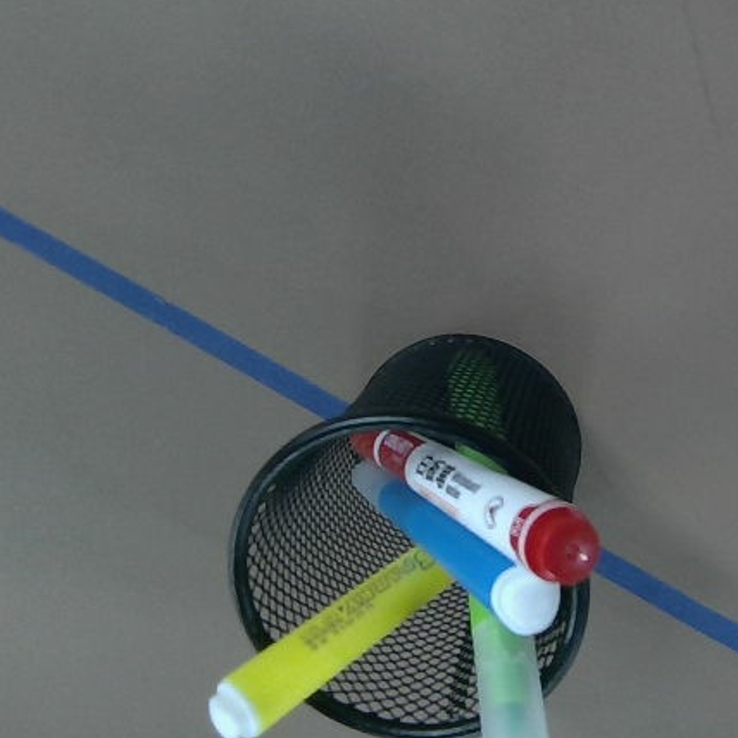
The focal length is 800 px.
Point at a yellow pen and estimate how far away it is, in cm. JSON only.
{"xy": [250, 700], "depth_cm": 18.2}
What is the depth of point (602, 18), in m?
0.245
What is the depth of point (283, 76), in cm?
26.2
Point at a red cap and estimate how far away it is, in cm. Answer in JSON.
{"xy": [561, 549], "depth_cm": 14.9}
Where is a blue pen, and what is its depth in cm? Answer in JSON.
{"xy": [519, 597], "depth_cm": 16.1}
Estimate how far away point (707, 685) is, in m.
0.296
